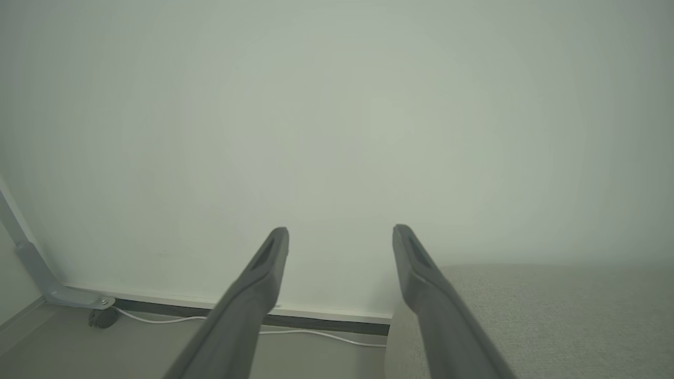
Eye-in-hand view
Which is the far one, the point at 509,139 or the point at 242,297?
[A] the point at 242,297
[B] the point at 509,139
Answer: B
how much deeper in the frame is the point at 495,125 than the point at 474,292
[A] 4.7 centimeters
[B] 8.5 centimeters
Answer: B
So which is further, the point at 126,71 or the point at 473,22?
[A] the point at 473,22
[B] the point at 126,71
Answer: B
